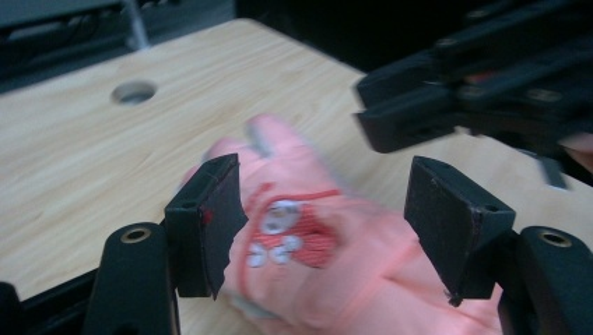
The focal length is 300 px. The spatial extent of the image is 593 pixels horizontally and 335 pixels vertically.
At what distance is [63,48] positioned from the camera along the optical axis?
1513mm

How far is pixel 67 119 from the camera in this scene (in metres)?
0.321

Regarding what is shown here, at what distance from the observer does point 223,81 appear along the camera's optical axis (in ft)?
1.284

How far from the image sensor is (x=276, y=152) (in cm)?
19.1

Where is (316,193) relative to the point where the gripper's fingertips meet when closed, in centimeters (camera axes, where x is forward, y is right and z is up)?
(5.5, 0.1, -0.8)

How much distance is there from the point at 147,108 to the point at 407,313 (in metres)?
0.333

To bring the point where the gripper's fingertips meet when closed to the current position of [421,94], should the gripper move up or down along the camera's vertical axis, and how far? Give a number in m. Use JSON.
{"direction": "up", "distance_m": 0.037}

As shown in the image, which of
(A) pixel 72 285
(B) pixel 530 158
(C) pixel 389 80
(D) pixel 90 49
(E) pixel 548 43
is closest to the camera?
(A) pixel 72 285

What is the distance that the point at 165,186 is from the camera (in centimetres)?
27.1

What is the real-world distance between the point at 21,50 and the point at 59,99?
161.2 centimetres

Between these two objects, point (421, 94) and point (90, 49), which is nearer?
point (421, 94)

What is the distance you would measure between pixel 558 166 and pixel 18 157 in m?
0.553

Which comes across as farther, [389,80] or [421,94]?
[389,80]

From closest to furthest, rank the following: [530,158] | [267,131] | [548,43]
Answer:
1. [548,43]
2. [267,131]
3. [530,158]

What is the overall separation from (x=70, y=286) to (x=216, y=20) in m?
2.091

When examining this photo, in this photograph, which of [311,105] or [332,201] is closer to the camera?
[332,201]

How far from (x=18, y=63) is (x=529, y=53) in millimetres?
1916

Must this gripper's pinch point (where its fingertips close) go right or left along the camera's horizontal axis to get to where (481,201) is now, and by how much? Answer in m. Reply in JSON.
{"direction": "right", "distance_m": 0.034}

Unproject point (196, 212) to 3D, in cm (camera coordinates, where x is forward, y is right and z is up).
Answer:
(7.0, -2.3, -1.1)

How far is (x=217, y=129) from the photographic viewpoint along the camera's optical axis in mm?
329

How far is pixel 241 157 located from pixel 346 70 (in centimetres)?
29.4

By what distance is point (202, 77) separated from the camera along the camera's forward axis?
394 millimetres

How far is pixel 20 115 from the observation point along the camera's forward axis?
1.049 feet

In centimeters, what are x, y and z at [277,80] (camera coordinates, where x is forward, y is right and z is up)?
(40.3, -2.3, 11.6)

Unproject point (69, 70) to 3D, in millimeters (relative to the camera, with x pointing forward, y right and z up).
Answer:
(1396, -1051, 450)

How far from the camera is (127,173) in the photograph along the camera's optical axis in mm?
278

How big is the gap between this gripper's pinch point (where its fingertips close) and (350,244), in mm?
48
